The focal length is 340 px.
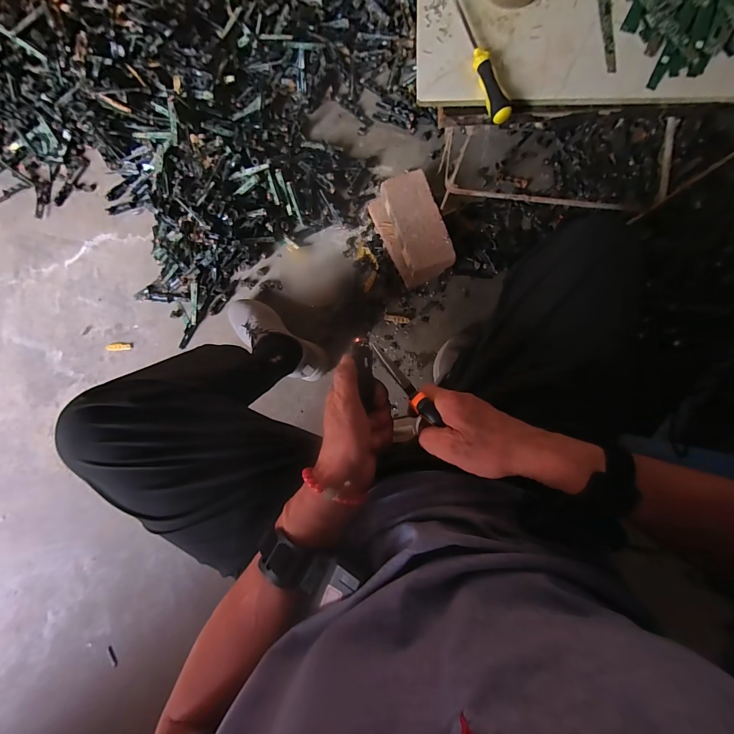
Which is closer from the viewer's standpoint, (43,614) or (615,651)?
(615,651)

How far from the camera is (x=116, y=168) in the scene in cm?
80.9

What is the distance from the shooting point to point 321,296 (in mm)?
810

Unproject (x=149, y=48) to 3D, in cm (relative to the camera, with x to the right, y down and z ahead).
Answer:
(-46.1, -67.4, 72.0)

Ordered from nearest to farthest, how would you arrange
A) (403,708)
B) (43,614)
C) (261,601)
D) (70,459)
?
(403,708)
(261,601)
(70,459)
(43,614)

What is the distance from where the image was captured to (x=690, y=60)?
37.5 cm

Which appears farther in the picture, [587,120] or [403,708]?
[587,120]

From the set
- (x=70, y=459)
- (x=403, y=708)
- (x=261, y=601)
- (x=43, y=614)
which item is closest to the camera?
(x=403, y=708)

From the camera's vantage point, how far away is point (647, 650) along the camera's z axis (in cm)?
18.7

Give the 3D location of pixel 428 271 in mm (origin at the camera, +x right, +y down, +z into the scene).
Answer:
(133, -208, 742)

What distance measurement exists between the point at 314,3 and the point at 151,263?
731mm

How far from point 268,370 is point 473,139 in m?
0.75

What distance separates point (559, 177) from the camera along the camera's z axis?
0.81 metres

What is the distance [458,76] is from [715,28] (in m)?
0.28

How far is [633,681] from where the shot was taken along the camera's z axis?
0.560ft

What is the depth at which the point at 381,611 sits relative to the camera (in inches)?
9.27

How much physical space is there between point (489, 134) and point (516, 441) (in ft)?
2.76

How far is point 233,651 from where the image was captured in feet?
0.84

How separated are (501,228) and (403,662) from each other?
2.765ft

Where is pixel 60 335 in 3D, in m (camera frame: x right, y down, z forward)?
(-0.728, -0.075, 0.807)

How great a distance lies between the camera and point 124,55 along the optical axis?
713 mm

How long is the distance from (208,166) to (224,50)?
0.859 feet

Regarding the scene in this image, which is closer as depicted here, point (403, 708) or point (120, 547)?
point (403, 708)
